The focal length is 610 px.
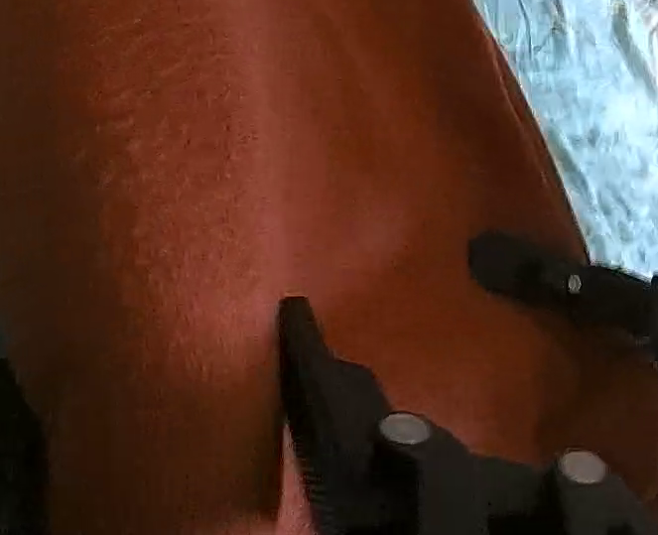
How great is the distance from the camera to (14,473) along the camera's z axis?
70 millimetres

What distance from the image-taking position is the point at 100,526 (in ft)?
0.247

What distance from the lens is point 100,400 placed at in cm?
7.9

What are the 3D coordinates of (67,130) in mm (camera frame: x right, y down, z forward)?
(-38, -20, 83)

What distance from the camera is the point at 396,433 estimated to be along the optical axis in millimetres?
82

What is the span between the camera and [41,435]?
3.09 inches

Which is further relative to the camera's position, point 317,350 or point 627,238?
point 627,238

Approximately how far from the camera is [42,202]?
83 millimetres

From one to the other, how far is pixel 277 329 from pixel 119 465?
0.116 ft

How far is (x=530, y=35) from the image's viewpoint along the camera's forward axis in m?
0.455

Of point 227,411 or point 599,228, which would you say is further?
point 599,228

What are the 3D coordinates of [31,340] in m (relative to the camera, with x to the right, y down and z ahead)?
(-0.043, 0.012, 0.082)

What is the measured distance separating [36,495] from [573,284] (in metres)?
0.185

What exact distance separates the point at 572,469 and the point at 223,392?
0.051m

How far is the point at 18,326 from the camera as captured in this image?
83mm

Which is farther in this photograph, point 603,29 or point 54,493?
point 603,29

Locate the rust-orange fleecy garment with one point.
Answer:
[184, 105]
